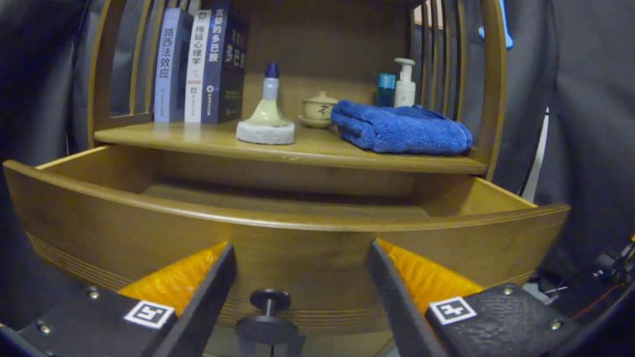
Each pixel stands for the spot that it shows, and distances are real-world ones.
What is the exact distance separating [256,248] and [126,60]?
26.13 inches

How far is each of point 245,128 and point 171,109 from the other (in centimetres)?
21.0

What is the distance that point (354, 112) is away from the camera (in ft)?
1.187

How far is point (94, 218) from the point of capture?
141 mm

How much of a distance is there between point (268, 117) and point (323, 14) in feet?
1.350

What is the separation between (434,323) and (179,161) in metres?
0.479

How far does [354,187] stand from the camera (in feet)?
1.590

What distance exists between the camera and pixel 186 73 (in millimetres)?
419

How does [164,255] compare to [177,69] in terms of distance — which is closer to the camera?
[164,255]

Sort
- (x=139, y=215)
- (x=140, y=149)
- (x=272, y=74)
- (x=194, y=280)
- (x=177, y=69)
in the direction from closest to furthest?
(x=194, y=280)
(x=139, y=215)
(x=140, y=149)
(x=177, y=69)
(x=272, y=74)

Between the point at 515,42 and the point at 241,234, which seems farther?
the point at 515,42

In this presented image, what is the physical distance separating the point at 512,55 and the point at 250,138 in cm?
87.7

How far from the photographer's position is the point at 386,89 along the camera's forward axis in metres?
0.506

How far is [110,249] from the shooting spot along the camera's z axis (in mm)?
149

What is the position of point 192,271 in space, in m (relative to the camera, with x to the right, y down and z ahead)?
(-0.060, 0.054, 0.114)

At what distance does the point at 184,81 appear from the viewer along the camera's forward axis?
16.58 inches

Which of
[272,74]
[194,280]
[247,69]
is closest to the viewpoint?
[194,280]

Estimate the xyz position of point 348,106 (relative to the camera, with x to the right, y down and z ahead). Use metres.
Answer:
(0.049, -0.126, 0.395)

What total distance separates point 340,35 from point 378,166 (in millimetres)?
435

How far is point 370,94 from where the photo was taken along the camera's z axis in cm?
58.9

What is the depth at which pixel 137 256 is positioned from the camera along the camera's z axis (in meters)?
0.151

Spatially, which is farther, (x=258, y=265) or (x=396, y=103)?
(x=396, y=103)

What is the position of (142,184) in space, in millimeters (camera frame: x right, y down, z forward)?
(-284, 20, 370)
